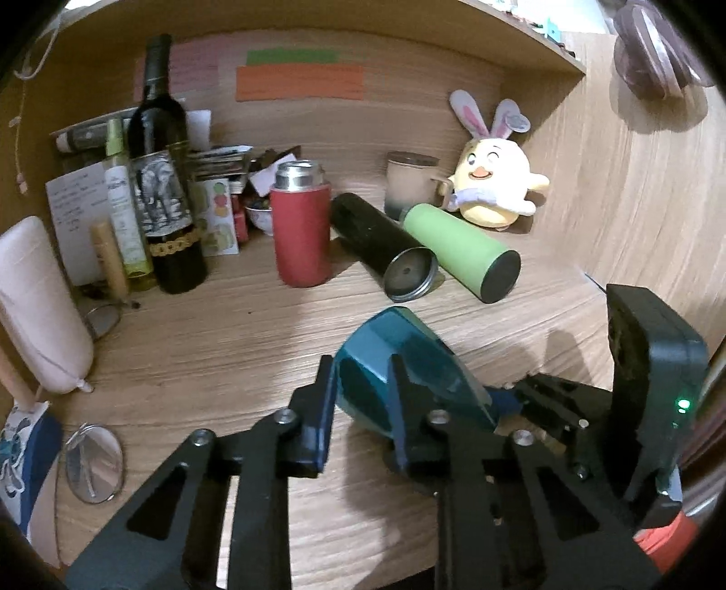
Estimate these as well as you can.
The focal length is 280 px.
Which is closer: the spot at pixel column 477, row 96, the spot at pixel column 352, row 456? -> It's the spot at pixel column 352, row 456.
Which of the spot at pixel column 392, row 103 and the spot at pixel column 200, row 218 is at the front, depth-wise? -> Pretty sure it's the spot at pixel column 200, row 218.
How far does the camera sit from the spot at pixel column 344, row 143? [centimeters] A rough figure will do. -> I'd estimate 43 centimeters.
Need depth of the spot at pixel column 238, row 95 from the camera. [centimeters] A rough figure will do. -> Looks like 32 centimeters.
